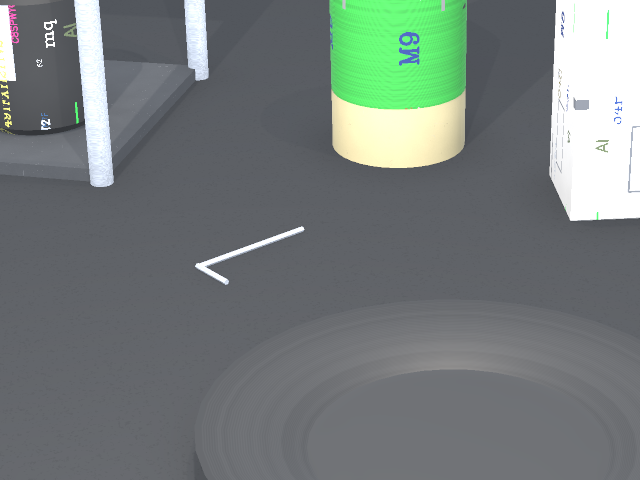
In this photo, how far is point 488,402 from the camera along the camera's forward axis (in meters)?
0.80

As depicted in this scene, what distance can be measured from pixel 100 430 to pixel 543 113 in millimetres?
479

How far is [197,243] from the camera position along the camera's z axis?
973 mm

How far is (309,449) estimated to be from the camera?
0.76 m

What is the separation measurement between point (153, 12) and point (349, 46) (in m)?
0.37

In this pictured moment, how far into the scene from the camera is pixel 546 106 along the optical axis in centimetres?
116.3

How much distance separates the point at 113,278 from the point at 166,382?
12.4 centimetres

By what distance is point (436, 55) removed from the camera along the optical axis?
1043 millimetres

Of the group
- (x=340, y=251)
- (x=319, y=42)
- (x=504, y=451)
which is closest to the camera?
(x=504, y=451)

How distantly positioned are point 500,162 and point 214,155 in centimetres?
18.7

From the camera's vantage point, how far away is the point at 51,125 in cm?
110.4

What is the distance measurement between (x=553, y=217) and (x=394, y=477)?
0.30m

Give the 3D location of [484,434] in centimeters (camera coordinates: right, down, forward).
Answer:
(7.6, 9.0, 77.0)

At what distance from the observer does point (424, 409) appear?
791mm

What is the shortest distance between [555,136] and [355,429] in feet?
1.04

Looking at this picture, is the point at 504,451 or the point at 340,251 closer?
the point at 504,451

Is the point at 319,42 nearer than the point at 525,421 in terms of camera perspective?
No

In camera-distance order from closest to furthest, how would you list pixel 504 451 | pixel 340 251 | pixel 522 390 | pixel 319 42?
pixel 504 451 → pixel 522 390 → pixel 340 251 → pixel 319 42

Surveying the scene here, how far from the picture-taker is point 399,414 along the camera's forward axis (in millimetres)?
788

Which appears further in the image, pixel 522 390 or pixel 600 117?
pixel 600 117

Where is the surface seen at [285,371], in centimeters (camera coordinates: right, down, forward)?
(-1.7, 6.4, 81.0)

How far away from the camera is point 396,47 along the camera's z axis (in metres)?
1.03

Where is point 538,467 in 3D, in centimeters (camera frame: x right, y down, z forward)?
(9.8, 10.2, 74.4)
